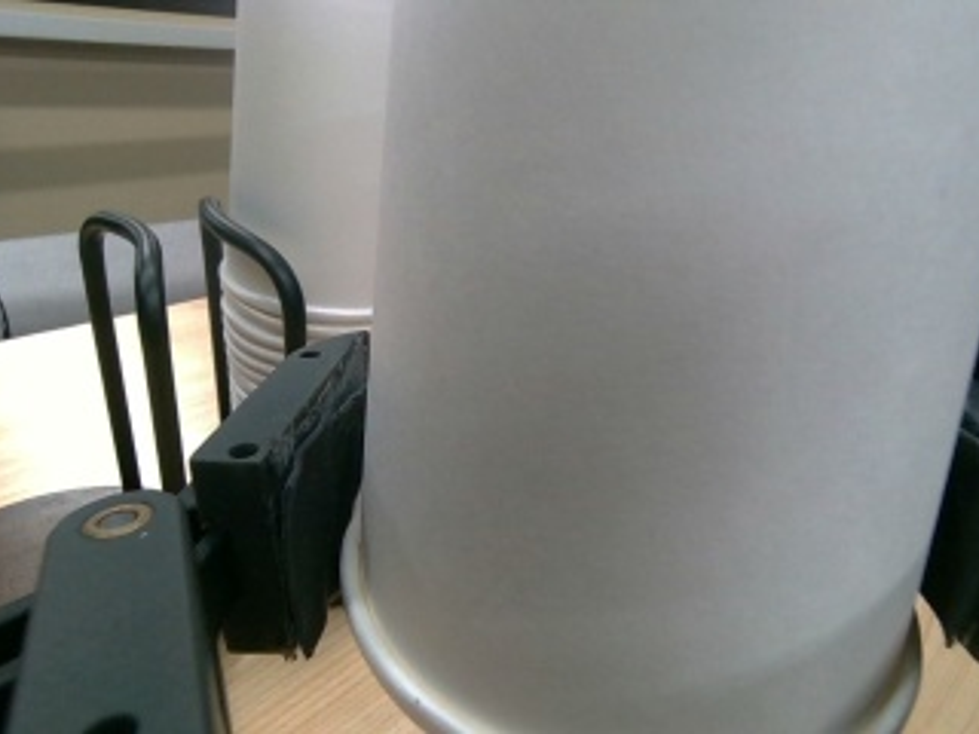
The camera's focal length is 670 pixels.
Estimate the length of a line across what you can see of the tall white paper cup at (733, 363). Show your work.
Actual size ≈ 5.8 cm
Opposite edges: (378, 330), (966, 386)
Size in the image = √((966 − 378)² + (386 − 330)²) = 591 px
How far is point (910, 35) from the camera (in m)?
0.048
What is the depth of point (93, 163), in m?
1.250
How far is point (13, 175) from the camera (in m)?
1.171
